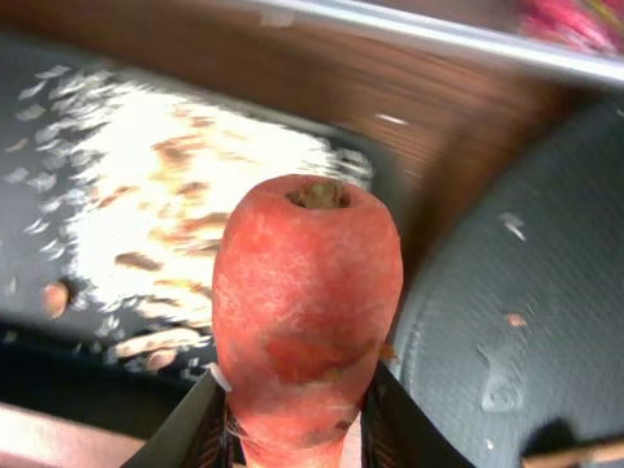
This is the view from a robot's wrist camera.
**Question:** Is the separation between the surface at (612, 121) and the camera under 400 millimetres? (Y/N)
**Answer:** Y

**Question:** What's the 3D distance the surface at (169, 31) to the surface at (196, 215), in millimetres?
**Answer:** 90 millimetres

**Question:** Please tell me the depth of the surface at (29, 167) as seen from the camera. [millimetres]
**Answer:** 219 millimetres

**Question:** Which has the lower depth value, the surface at (567, 229) or the surface at (333, 193)?
**Answer:** The surface at (333, 193)

**Question:** How far is the surface at (612, 121) located from the surface at (34, 20), in millimetres?
**Answer:** 288 millimetres

